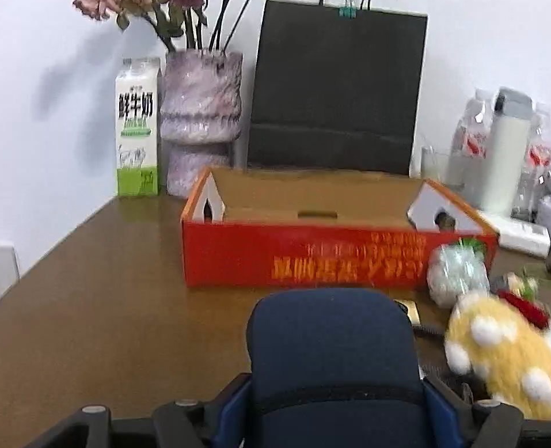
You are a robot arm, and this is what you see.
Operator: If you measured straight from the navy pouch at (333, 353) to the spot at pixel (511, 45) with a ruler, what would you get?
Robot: 793 mm
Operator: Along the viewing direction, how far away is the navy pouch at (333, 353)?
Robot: 120 mm
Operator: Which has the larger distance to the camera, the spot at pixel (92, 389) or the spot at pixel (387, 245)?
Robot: the spot at pixel (387, 245)
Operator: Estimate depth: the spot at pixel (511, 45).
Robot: 675 mm
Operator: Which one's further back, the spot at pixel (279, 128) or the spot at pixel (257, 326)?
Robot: the spot at pixel (279, 128)
